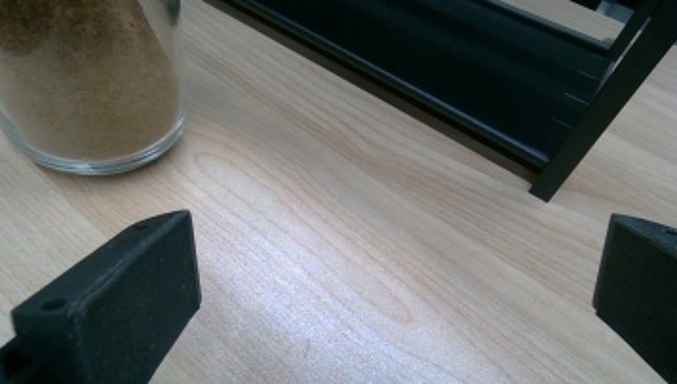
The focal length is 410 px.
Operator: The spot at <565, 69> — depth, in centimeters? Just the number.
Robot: 27.8
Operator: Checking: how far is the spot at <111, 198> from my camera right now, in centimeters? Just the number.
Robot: 14.5
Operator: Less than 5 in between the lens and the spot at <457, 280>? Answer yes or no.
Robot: no
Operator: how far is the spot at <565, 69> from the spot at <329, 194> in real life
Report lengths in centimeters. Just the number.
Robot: 21.3
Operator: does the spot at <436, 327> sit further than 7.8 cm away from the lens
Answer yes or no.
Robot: yes
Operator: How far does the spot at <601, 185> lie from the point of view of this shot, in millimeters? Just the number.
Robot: 208
